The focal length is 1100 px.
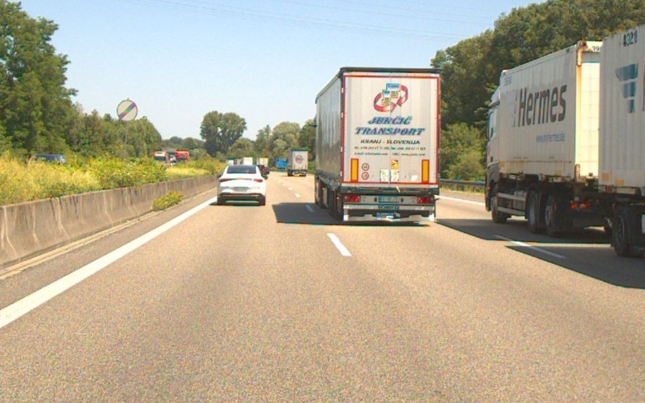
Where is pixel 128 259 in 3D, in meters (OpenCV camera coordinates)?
(-3.10, 0.88, 17.57)

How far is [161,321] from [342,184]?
56.2 feet

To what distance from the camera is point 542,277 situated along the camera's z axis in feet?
51.1

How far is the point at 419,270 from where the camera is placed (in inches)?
644

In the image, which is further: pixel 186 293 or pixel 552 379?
pixel 186 293

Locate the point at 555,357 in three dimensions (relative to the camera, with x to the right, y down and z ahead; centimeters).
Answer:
(190, 121, 911)

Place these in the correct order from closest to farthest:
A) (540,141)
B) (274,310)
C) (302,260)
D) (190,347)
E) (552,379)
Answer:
(552,379) → (190,347) → (274,310) → (302,260) → (540,141)

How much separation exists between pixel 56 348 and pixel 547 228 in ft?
57.9

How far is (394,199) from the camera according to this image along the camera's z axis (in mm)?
27466

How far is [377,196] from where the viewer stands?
101ft

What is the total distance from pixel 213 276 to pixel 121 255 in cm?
384

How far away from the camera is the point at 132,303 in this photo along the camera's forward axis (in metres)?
12.3

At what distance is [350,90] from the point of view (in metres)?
27.2

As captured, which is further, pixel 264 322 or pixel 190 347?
pixel 264 322

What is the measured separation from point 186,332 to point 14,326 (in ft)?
5.34

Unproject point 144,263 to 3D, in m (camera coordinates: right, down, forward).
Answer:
(-2.76, 0.92, 17.04)

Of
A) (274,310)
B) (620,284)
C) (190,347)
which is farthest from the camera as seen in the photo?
(620,284)

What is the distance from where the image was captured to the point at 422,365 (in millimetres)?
8484

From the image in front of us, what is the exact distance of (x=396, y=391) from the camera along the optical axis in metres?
7.67

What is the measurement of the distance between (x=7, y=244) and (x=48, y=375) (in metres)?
8.75

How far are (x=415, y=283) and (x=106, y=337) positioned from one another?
5.82m

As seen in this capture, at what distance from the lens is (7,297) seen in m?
12.4
